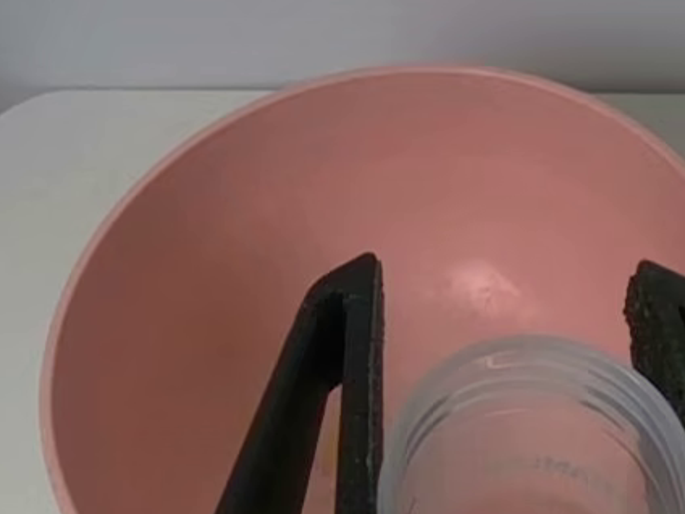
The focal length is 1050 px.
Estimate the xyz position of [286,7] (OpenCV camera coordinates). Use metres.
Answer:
(-0.017, -0.077, 0.334)

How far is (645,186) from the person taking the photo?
0.234m

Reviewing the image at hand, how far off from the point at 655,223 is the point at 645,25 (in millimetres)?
107

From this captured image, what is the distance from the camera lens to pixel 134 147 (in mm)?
363

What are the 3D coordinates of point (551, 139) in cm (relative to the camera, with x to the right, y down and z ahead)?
(5.1, -2.8, 25.0)

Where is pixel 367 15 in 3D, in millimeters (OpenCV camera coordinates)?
(9, -75, 331)

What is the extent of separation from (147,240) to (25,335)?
9.7 cm

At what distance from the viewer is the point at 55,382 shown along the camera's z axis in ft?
0.730

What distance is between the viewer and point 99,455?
0.223 m

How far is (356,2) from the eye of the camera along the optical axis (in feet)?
1.071

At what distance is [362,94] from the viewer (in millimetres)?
260

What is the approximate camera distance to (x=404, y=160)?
270mm

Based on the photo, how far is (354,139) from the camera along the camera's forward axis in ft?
0.877

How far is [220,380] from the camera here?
27.0 centimetres

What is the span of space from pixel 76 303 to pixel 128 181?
0.420 ft
